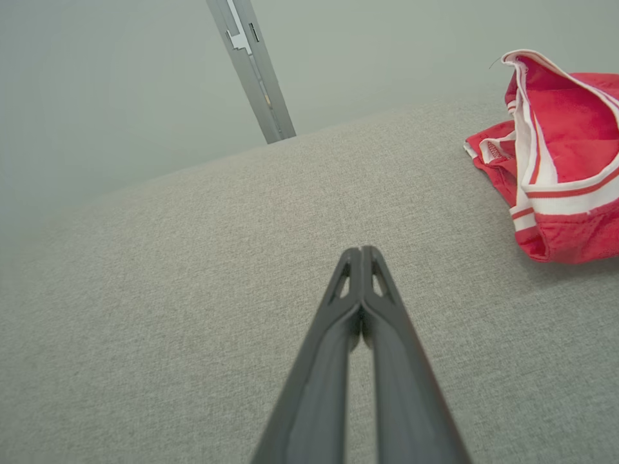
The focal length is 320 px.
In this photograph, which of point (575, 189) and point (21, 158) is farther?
point (21, 158)

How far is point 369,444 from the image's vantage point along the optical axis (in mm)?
153

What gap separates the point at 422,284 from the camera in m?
0.20

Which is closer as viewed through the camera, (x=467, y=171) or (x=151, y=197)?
(x=467, y=171)

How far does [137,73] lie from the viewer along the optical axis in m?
0.67

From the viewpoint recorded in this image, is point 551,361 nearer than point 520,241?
Yes

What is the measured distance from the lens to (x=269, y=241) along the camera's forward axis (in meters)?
0.27

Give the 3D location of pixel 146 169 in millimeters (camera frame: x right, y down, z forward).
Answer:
(-388, -149, 798)

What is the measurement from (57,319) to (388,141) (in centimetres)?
35.7

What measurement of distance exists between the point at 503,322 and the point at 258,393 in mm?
146

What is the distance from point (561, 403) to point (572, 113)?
0.20 m

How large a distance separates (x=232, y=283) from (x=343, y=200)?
0.387 feet

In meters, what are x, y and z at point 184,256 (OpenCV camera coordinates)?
(-0.109, 0.022, 0.291)

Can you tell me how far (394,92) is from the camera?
28.44 inches

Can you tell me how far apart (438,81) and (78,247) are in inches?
29.37

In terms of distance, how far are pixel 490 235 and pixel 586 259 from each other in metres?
0.06

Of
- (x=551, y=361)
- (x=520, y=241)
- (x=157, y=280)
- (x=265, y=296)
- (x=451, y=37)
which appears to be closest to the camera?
(x=551, y=361)

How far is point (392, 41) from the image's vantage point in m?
0.66

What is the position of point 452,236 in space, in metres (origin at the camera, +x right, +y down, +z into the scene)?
(0.104, 0.003, 0.220)

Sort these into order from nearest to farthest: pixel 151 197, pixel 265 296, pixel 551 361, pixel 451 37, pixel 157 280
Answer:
pixel 551 361 < pixel 265 296 < pixel 157 280 < pixel 151 197 < pixel 451 37

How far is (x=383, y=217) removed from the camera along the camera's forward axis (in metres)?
0.25

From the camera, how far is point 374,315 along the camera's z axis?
7.3 cm

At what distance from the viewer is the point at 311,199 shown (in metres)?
0.30
